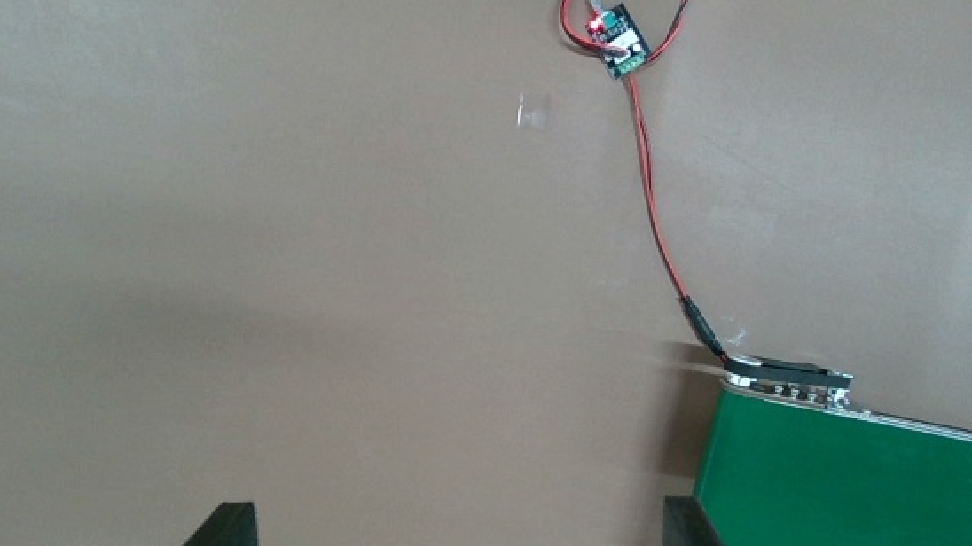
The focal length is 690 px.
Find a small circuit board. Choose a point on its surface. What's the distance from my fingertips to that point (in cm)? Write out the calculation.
Where the fingertips would meet: at (464, 515), depth ≈ 16.4 cm
Small circuit board: at (611, 27), depth ≈ 54.3 cm
Forward = object depth - fingertip depth = 54.3 - 16.4 = 37.9 cm
Right of the fingertips ≈ 9.2 cm
Down from the fingertips ≈ -24.3 cm
Distance = √(forward² + right² + down²) = √(37.9² + 9.2² + (-24.3)²) = 46.0 cm
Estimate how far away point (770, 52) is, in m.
0.564
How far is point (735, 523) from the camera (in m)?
0.539
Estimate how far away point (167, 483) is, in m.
0.560
